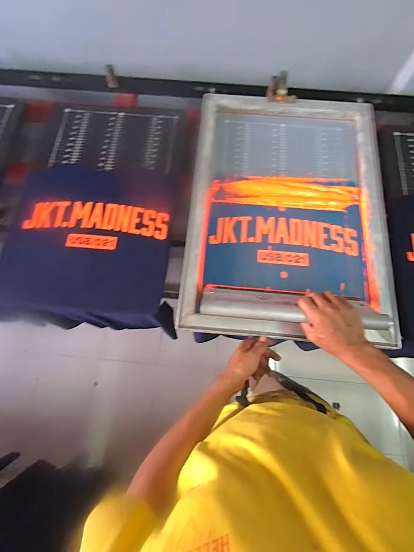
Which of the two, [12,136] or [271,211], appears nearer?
[271,211]

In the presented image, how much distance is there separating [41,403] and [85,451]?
1.017 feet

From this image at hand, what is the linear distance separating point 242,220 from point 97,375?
1.110 meters

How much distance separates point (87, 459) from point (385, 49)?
1.816 meters

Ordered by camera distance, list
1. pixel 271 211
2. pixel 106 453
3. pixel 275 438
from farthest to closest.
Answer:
1. pixel 106 453
2. pixel 271 211
3. pixel 275 438

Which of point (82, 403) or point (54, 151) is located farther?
point (82, 403)

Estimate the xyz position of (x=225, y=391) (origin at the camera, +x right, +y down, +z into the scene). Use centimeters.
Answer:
(3.2, 20.2, 45.5)

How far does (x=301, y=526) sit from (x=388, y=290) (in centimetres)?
51.4

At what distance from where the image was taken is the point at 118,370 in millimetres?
1297

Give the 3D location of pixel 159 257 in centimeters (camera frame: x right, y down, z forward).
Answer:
(-12.0, -4.7, 64.9)

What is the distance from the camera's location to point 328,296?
1.572ft

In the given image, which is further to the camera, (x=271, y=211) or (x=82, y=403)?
(x=82, y=403)

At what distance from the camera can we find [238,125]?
726 mm

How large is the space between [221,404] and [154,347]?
36.02 inches

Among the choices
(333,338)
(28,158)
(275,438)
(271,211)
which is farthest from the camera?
(28,158)

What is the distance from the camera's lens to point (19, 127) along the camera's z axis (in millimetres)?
739

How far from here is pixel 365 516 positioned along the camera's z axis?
8.25 inches

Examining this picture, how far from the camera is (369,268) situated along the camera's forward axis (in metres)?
0.607

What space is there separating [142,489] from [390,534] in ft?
1.017

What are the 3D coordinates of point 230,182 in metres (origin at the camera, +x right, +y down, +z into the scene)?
(0.062, -0.244, 0.676)

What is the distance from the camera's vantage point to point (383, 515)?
20.6cm

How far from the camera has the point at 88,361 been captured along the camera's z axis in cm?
131.5

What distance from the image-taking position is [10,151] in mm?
718
